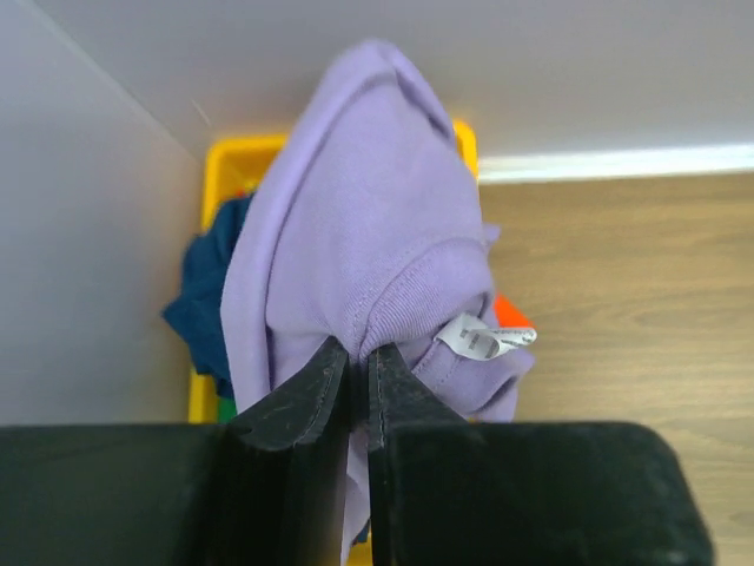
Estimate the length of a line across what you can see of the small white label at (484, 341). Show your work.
Actual size ~ 1.1 cm
Edges: (480, 359), (488, 326)
Size in the image = sqrt((488 - 480)**2 + (359 - 326)**2) = 34 px
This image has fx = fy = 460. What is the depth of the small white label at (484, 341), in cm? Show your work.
Depth = focal length * actual size / size in the image = 460 * 1.1 / 34 = 14.9 cm
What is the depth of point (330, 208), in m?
0.139
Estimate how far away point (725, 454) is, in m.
0.385
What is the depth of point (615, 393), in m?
0.404
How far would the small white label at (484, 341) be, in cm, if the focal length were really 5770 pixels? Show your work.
Depth = focal length * actual size / size in the image = 5770 * 1.1 / 34 = 186.7 cm
